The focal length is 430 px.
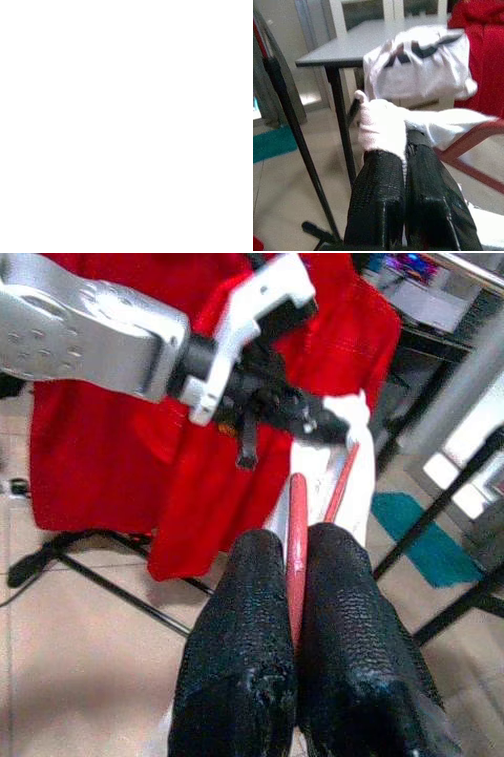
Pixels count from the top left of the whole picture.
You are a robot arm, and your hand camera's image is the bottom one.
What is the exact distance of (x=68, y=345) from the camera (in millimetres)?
240

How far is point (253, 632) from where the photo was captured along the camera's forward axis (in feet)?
0.199

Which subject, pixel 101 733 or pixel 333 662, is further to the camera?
pixel 101 733

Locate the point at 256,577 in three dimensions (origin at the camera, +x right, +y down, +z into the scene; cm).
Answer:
(0.1, 1.2, 7.1)

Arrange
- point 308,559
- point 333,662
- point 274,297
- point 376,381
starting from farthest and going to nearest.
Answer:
point 376,381, point 274,297, point 308,559, point 333,662

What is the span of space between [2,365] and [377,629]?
0.857 feet

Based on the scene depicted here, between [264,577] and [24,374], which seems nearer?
[264,577]

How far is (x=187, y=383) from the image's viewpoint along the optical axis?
0.280m

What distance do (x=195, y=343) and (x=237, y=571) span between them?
0.232 metres

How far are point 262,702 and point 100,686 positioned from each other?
94.4 centimetres

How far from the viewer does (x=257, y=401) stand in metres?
0.292

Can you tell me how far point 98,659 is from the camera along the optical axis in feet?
2.972

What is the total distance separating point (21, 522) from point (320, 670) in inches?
47.83

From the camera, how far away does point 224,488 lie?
32.50 inches

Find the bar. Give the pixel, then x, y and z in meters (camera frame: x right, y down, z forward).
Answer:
(299, 557), at (0.009, 0.010, 0.081)

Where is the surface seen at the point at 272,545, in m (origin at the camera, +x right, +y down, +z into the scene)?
(0.004, 0.008, 0.083)

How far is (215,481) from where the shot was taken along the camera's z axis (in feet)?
2.645

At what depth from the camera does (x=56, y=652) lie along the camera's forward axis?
89.2 cm
